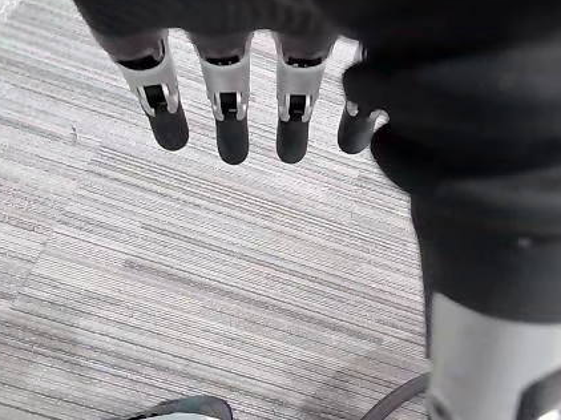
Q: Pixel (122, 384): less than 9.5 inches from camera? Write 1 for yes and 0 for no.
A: 0
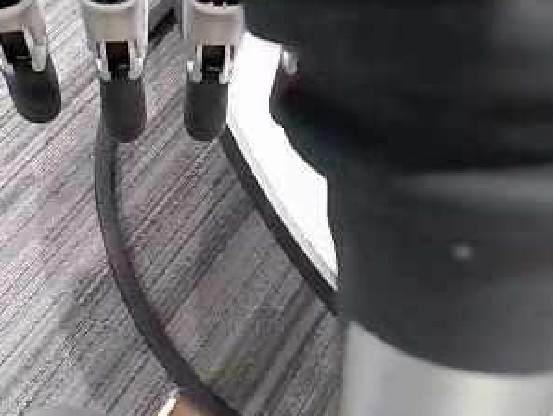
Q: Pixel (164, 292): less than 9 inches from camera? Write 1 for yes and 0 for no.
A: 0
